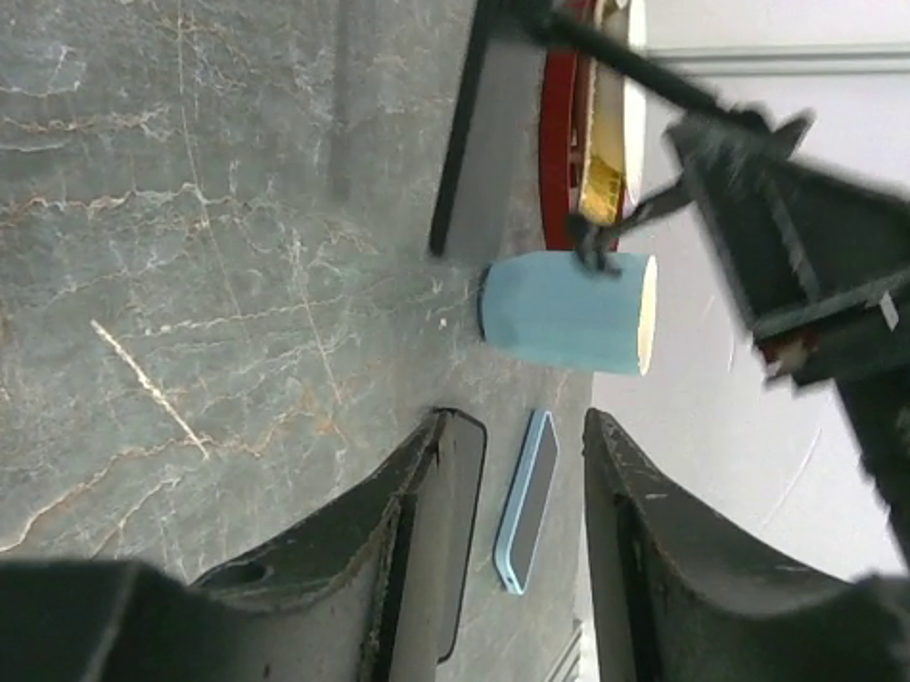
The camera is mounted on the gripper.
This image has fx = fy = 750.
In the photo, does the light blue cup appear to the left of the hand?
no

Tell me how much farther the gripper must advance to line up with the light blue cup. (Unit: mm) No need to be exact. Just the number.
236

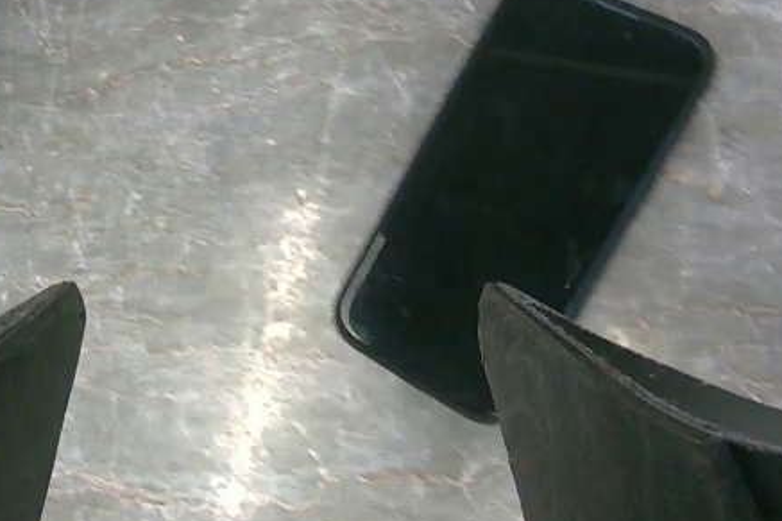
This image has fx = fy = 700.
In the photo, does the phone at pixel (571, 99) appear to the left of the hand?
no

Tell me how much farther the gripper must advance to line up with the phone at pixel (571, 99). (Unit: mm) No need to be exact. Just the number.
101

